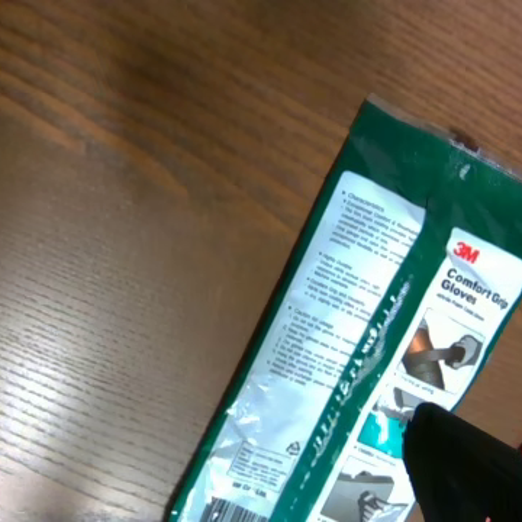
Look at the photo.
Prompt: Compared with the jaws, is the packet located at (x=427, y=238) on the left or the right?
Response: right

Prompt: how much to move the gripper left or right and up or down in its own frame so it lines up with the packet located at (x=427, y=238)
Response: right by 12.8 cm and down by 2.8 cm

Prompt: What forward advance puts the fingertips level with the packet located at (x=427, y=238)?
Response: about 16.4 cm

